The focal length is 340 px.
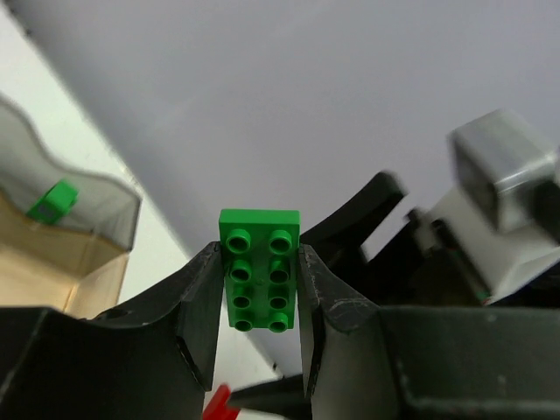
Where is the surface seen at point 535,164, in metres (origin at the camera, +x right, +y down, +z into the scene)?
(0.102, -0.019, 0.132)

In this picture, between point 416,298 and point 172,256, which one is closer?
point 416,298

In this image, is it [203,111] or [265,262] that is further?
[203,111]

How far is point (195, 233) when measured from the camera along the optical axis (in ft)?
1.761

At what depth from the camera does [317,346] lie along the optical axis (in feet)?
0.245

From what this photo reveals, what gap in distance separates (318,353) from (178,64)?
465 mm

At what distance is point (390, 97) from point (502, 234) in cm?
31.7

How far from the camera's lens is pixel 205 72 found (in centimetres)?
45.3

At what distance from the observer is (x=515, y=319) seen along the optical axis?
1.28 inches

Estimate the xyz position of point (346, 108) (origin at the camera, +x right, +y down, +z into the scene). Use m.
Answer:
(0.095, -0.134, 0.441)

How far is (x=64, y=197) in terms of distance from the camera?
319 millimetres

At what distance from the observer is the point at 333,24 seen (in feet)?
1.345

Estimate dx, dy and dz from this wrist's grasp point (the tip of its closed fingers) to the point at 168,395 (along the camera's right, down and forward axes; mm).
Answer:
(-17, 22, -77)

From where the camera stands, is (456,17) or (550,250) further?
(456,17)

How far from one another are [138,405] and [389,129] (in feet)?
1.447

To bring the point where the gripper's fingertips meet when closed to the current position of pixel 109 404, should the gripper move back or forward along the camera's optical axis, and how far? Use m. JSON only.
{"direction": "back", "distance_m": 0.096}

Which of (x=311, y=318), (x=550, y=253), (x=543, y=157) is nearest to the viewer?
(x=311, y=318)

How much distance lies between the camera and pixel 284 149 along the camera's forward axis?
18.59 inches

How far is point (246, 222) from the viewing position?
133mm

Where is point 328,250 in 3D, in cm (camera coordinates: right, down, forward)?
(3.4, 2.3, 21.3)

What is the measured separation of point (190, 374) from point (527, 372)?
78 millimetres

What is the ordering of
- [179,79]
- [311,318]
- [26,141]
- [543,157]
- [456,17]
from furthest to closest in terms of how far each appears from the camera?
[179,79]
[456,17]
[26,141]
[543,157]
[311,318]

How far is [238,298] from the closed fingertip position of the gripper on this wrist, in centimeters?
2.4

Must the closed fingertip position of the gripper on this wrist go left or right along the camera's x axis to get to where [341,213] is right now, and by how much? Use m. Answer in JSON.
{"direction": "right", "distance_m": 0.047}

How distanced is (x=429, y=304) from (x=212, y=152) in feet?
1.253

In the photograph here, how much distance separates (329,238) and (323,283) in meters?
0.114

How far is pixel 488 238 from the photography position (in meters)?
0.162
